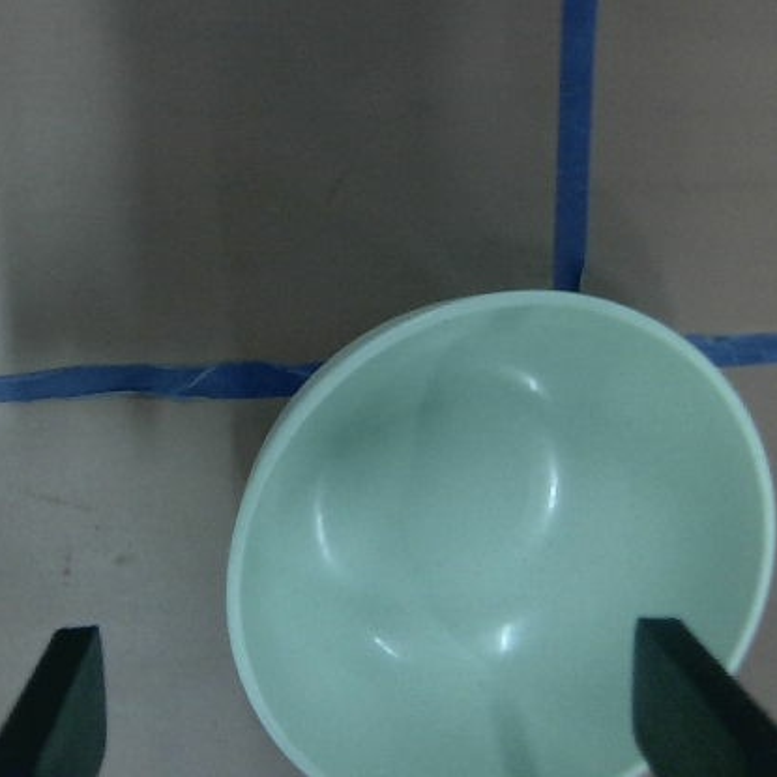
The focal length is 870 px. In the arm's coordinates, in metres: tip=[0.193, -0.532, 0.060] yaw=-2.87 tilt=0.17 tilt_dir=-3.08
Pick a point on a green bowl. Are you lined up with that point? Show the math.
Green bowl: at (512, 476)
Spot straight below the gripper: (306, 525)
Gap right in the image ~ 0.055 m
Gap up in the image ~ 0.008 m
Image right, in the arm's axes = (cos(yaw), sin(yaw)) = (cos(-2.87), sin(-2.87)) = (-0.963, -0.268)
Image up, in the arm's axes = (-sin(yaw), cos(yaw)) = (0.268, -0.963)
Move = gap right * image right + gap up * image up = 0.055 * (-0.963, -0.268) + 0.008 * (0.268, -0.963) = (-0.051, -0.022) m
New position = tip + move = (0.193, -0.532) + (-0.051, -0.022) = (0.142, -0.554) m
Distance to move = sqrt((-0.051)**2 + (-0.022)**2) = 0.056 m
Lined up (within 0.02 m)? 0.056 >= 0.02, so no
